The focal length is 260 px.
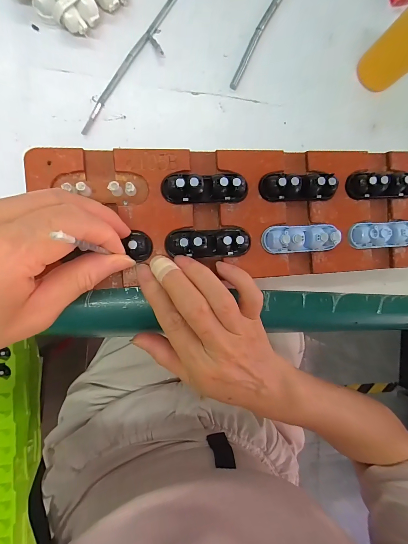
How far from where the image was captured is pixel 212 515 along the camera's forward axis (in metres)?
0.204

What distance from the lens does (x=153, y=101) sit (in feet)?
0.677

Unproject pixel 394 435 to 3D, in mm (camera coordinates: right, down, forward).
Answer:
(202, 173, 275)

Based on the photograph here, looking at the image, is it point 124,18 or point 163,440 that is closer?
point 124,18

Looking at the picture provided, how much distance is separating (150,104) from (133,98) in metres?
0.013

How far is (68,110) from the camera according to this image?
19.6 centimetres

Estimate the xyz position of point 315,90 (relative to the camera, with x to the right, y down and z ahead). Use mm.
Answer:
(96, -158, 225)

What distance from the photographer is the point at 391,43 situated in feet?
0.669

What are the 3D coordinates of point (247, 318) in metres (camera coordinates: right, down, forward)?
(0.031, 0.033, 0.185)

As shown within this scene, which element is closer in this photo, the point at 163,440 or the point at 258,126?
the point at 258,126

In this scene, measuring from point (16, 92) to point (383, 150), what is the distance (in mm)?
295

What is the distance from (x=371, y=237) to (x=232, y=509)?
24.4 cm

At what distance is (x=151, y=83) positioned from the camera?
0.205 metres

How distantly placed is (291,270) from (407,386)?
1.419 metres

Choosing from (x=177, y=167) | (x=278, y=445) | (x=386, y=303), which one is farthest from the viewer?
(x=278, y=445)

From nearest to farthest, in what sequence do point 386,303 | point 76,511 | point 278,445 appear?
point 386,303
point 76,511
point 278,445

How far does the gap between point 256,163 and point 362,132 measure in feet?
0.375

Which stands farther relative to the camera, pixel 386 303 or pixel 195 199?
pixel 386 303

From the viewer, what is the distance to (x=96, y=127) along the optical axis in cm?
19.9

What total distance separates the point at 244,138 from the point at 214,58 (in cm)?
6.7

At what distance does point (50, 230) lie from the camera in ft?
0.353

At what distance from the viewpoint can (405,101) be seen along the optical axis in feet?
0.794

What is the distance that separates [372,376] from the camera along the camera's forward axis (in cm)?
130.2
